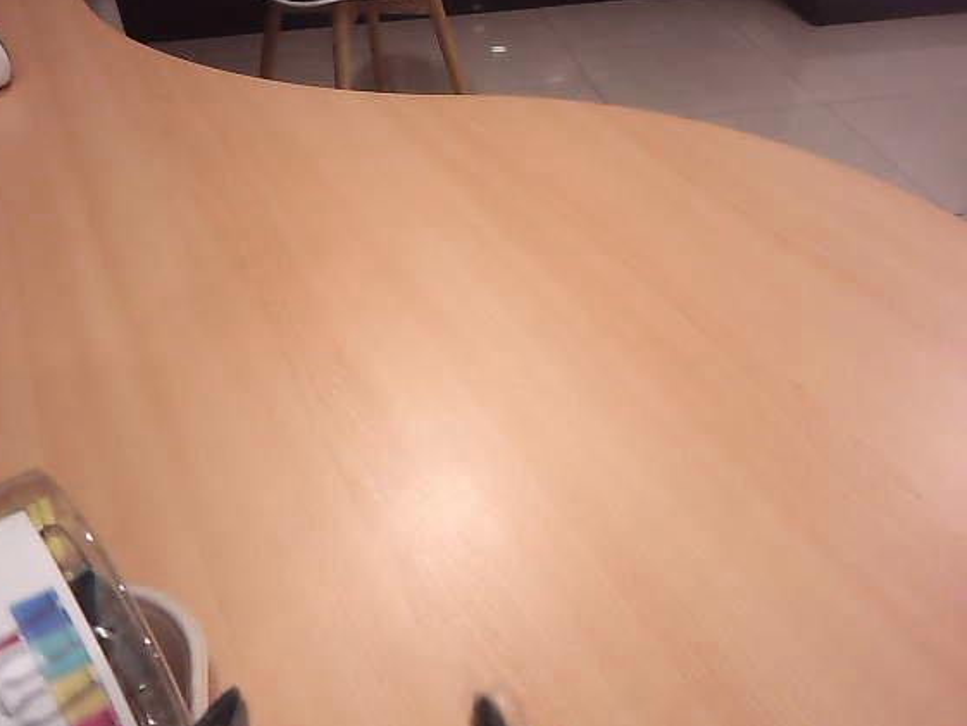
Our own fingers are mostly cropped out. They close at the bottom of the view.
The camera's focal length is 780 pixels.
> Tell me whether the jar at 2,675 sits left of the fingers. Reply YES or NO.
YES
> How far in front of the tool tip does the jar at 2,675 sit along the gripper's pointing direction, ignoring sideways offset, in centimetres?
4.2 cm
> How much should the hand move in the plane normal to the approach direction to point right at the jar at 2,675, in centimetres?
left: 7.6 cm / down: 4.7 cm
